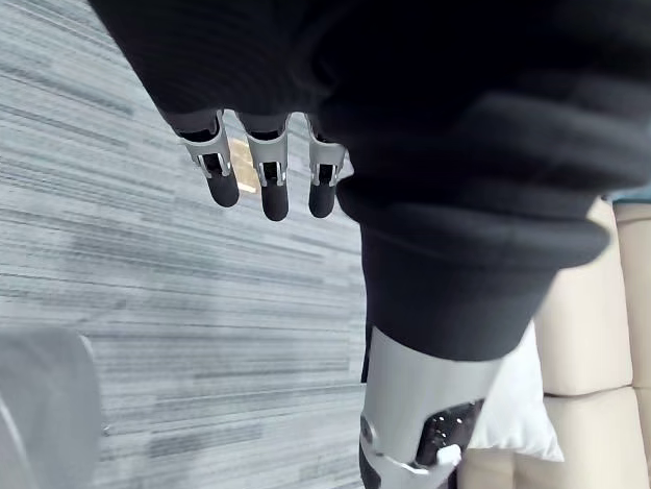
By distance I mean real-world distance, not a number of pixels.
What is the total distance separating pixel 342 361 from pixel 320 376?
0.222ft

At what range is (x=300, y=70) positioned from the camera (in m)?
0.07

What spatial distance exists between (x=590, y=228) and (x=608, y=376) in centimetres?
100.4

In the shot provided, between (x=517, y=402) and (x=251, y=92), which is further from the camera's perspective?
(x=517, y=402)

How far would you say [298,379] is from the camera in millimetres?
663

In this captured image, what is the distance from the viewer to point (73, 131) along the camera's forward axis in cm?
51.3

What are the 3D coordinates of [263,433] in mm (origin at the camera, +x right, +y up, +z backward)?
(-121, -366, -603)

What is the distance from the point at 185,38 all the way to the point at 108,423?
593 millimetres

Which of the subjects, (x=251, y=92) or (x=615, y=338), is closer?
(x=251, y=92)

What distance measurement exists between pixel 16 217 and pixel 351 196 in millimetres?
597

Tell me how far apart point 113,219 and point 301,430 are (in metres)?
0.53

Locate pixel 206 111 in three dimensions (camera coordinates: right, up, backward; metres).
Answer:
(-0.034, 0.038, -0.092)

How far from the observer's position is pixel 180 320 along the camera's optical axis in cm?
55.8

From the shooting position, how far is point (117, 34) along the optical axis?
7.0 centimetres

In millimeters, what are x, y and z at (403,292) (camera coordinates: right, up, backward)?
(15, -9, -61)

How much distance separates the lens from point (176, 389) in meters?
0.54

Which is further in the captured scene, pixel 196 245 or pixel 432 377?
pixel 196 245

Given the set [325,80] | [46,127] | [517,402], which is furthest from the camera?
[517,402]

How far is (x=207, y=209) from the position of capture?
0.62 meters

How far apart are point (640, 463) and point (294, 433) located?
35.84 inches

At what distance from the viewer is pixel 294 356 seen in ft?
2.19

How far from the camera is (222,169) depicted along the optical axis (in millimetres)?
146

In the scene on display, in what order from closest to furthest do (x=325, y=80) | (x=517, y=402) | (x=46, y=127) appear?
(x=325, y=80), (x=46, y=127), (x=517, y=402)
